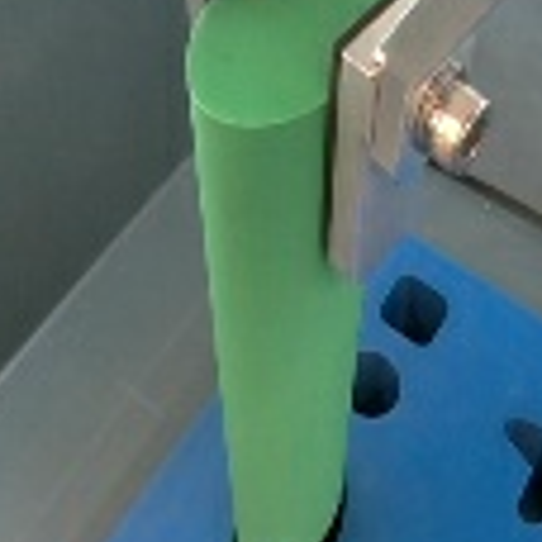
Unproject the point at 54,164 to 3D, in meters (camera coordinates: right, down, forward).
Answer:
(-0.100, -0.037, 0.344)

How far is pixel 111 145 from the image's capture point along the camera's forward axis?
0.368 m

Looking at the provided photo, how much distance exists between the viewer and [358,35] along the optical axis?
0.111m

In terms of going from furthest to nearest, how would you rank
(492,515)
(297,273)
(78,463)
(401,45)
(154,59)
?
(154,59), (78,463), (492,515), (297,273), (401,45)

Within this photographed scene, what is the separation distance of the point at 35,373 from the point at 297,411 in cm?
19.9

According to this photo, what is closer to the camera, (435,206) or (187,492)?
(187,492)

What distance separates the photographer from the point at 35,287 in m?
0.346

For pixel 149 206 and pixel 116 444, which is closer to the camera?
pixel 116 444

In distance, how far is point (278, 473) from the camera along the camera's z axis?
0.633ft

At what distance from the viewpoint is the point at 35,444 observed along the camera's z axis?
1.043ft

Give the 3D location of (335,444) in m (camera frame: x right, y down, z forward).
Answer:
(0.017, 0.035, 0.196)

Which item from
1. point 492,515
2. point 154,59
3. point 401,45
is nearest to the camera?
point 401,45

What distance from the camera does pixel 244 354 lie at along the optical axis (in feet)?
0.530

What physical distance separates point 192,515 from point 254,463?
0.201 feet

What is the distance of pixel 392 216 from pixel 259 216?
0.024m

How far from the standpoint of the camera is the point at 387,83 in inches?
4.21

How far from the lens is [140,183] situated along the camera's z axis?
387 millimetres

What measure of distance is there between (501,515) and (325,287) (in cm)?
12.8

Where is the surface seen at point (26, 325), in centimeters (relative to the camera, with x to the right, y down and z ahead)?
(-11.4, 1.9, 34.5)

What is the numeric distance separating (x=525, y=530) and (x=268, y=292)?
5.53 inches

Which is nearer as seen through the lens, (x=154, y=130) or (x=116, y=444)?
(x=116, y=444)

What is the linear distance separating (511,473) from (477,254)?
0.439 feet

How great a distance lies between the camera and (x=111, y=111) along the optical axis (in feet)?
1.194
